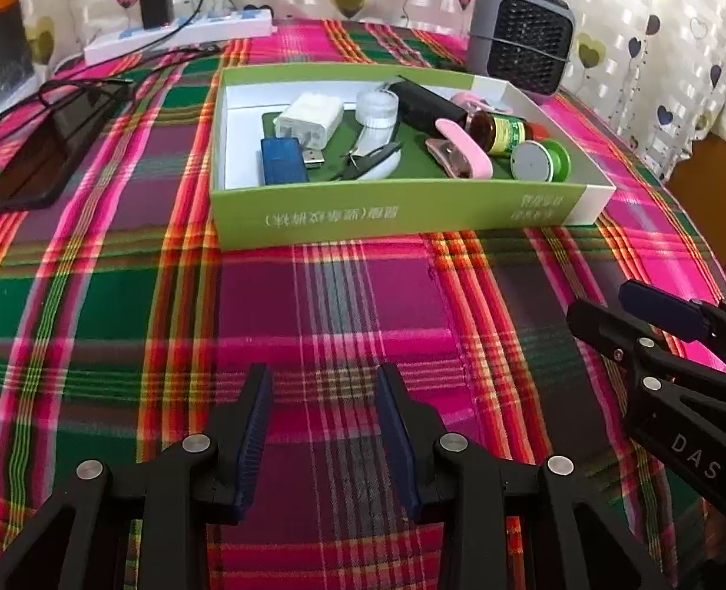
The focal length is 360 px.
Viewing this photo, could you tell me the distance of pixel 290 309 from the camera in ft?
0.47

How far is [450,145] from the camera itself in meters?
0.21

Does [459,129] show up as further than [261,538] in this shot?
Yes

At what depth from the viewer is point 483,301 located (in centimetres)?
16.3

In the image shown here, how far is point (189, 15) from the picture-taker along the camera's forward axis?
372 millimetres

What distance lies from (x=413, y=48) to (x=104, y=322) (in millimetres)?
457

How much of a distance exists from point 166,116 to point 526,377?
0.28 meters

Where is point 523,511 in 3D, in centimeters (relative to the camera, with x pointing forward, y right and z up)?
(6.9, 3.9, -5.1)

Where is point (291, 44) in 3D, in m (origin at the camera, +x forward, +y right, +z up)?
(0.339, -0.074, 0.288)

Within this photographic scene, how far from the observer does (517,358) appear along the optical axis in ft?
0.48

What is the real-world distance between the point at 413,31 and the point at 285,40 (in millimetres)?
226

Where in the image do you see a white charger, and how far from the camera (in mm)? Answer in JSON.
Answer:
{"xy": [310, 118], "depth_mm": 194}

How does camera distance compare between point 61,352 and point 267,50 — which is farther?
point 267,50

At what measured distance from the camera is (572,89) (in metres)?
0.58

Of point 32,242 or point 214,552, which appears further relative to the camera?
point 32,242

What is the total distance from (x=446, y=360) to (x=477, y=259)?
6.0cm

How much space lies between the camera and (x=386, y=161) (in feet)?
0.51

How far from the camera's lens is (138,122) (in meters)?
0.21

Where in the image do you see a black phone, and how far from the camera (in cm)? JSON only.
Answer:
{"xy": [45, 156], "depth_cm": 16.8}
